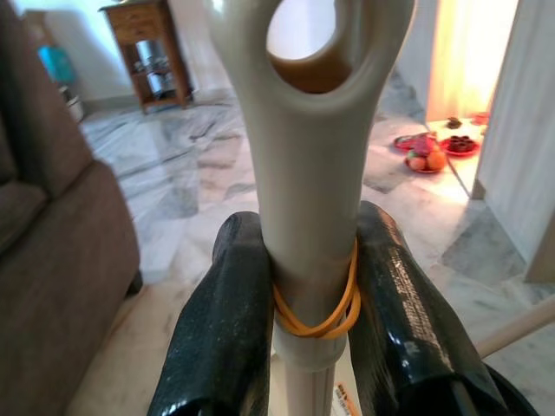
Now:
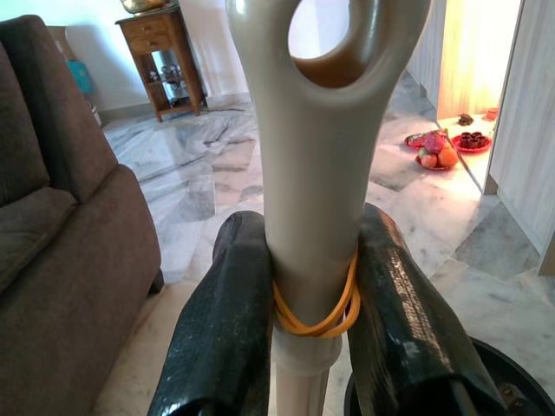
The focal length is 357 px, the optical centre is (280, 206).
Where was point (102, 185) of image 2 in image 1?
[77, 180]
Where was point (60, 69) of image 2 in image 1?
[31, 55]
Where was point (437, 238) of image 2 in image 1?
[424, 243]
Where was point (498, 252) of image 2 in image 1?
[484, 258]
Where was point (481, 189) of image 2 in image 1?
[469, 193]
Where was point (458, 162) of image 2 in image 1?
[446, 166]
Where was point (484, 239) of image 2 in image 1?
[471, 245]
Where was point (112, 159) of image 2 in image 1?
[87, 154]
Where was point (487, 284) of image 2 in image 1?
[473, 291]
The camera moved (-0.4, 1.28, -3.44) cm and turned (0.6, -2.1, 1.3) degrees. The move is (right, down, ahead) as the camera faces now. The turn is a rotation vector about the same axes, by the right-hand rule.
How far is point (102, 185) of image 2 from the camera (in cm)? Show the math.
Same point in image 1: (77, 180)
Lens distortion: small
With the camera's turn undone = (77, 180) rotated by (-0.6, 2.1, -1.3) degrees = (94, 189)
Parallax in x = 94 - 102 = -8 px, too small to triangulate
Depth by eye ~ 89.6 cm
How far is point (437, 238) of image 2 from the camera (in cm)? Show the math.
Same point in image 1: (424, 243)
Lens distortion: small
With the camera's turn undone = (424, 243) rotated by (-0.6, 2.1, -1.3) degrees = (440, 244)
Parallax in y = 244 - 238 = 6 px, too small to triangulate
Depth by eye ~ 115.2 cm
